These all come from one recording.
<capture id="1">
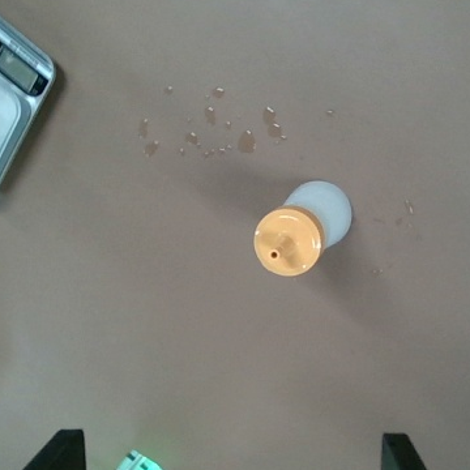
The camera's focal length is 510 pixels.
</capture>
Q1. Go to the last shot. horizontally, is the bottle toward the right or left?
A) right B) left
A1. A) right

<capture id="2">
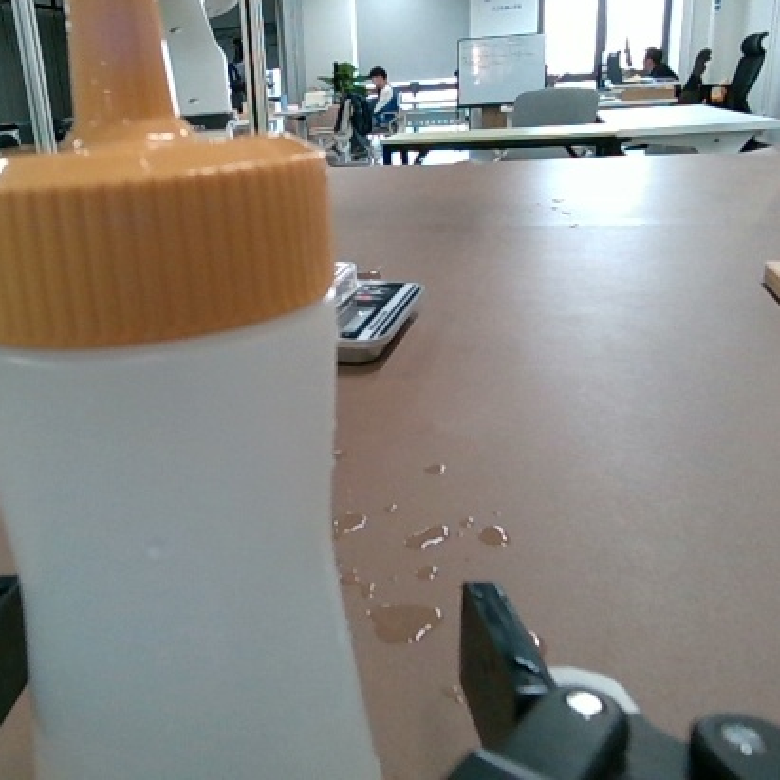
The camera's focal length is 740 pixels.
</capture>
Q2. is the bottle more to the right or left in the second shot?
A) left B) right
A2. A) left

